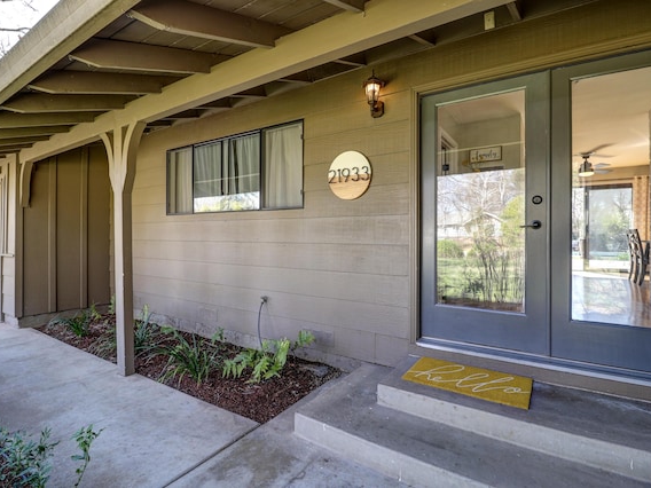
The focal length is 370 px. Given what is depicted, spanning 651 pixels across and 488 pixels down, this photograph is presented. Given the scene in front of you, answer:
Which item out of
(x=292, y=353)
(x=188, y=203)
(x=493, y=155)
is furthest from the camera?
(x=188, y=203)

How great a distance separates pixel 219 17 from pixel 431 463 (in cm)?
265

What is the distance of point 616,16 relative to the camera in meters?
2.23

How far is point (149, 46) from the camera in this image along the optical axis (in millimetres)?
2556

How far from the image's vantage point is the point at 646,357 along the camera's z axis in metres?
2.20

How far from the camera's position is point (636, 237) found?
242 centimetres

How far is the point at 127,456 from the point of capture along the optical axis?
2231mm

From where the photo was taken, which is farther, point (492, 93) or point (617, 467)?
point (492, 93)

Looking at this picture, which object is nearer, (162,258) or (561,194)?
(561,194)

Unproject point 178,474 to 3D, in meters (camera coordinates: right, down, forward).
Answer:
(-0.79, 1.25, 2.04)

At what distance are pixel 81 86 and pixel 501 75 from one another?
3.09 metres

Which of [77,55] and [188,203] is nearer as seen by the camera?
[77,55]

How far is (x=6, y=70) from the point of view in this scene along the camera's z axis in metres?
2.57

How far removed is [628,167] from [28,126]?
206 inches

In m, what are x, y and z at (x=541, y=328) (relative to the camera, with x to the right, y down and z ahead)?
(1.46, 0.57, 2.50)

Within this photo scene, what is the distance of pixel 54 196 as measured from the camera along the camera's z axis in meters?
5.69

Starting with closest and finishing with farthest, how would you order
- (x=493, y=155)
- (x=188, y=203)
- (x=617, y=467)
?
(x=617, y=467) → (x=493, y=155) → (x=188, y=203)

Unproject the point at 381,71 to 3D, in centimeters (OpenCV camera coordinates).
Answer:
(47, -147, 317)

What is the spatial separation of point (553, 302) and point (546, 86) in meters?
1.45

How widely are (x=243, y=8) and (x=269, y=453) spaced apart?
260 cm

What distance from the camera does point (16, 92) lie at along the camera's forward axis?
2.75 m

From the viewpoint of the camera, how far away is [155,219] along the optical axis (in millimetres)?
5374

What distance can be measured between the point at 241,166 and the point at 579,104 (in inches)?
128
